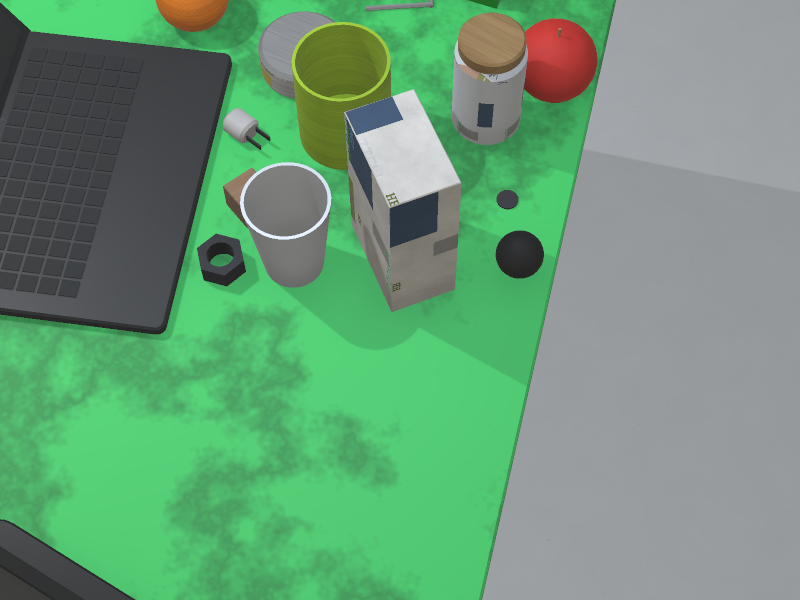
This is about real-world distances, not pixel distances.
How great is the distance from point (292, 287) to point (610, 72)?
1038 millimetres

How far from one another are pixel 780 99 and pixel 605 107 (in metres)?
0.263

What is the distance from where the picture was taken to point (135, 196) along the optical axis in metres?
1.305

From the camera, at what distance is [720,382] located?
1.918m

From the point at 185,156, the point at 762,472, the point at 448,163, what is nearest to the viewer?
the point at 448,163

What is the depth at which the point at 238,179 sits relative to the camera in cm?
128.9

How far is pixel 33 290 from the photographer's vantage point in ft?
4.128

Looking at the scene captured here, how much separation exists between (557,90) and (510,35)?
0.094 meters

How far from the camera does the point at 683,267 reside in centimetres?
200.2

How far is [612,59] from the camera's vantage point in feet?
7.135

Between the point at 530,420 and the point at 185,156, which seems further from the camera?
the point at 530,420

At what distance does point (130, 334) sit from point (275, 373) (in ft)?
0.441

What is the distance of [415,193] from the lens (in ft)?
3.648

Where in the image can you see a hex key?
[400, 6]

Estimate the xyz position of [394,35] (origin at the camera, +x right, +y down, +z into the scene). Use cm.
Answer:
(-0.5, -26.1, 140.6)

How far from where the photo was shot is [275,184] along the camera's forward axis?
1.229 metres

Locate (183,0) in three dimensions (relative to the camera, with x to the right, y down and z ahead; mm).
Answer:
(-206, -285, 1357)

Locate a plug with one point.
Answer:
(243, 127)

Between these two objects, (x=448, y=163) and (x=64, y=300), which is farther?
(x=64, y=300)
